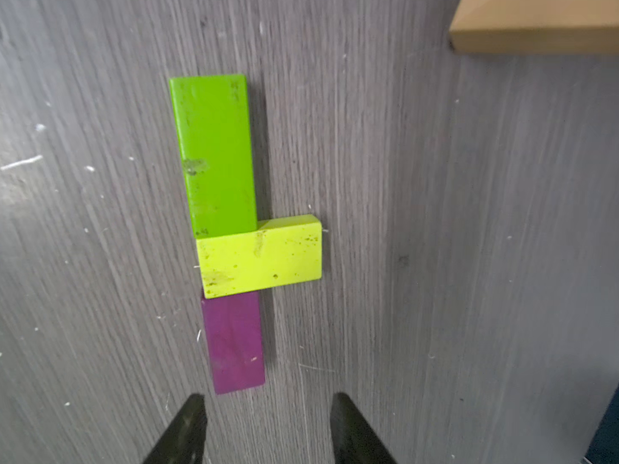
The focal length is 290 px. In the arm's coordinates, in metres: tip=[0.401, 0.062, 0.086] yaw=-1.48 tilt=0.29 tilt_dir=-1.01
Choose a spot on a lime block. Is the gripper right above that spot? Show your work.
Lime block: at (259, 256)
Going straight down, the gripper lands at: (249, 312)
Gap right in the image: about 0.006 m
Gap up in the image: about 0.030 m
Image right, in the arm's axes = (cos(yaw), sin(yaw)) = (cos(-1.48), sin(-1.48)) = (0.091, -0.996)
Image up, in the arm's axes = (-sin(yaw), cos(yaw)) = (0.996, 0.091)
Move = gap right * image right + gap up * image up = 0.006 * (0.091, -0.996) + 0.030 * (0.996, 0.091) = (0.030, -0.003) m
Goal = tip + move = (0.401, 0.062) + (0.030, -0.003) = (0.431, 0.059) m
Distance to move = sqrt(0.030^2 + (-0.003)^2) = 0.030 m
Lined up (within 0.02 m)? 0.030 >= 0.02, so no
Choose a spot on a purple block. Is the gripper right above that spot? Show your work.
Purple block: at (233, 342)
Going straight down, the gripper lands at: (249, 312)
Gap right in the image: about -0.008 m
Gap up in the image: about -0.015 m
Image right, in the arm's axes = (cos(yaw), sin(yaw)) = (cos(-1.48), sin(-1.48)) = (0.091, -0.996)
Image up, in the arm's axes = (-sin(yaw), cos(yaw)) = (0.996, 0.091)
Move = gap right * image right + gap up * image up = -0.008 * (0.091, -0.996) + (-0.015) * (0.996, 0.091) = (-0.016, 0.007) m
Goal = tip + move = (0.401, 0.062) + (-0.016, 0.007) = (0.385, 0.069) m
Distance to move = sqrt((-0.016)^2 + 0.007^2) = 0.017 m
Lined up (within 0.02 m)? 0.017 < 0.02, so yes
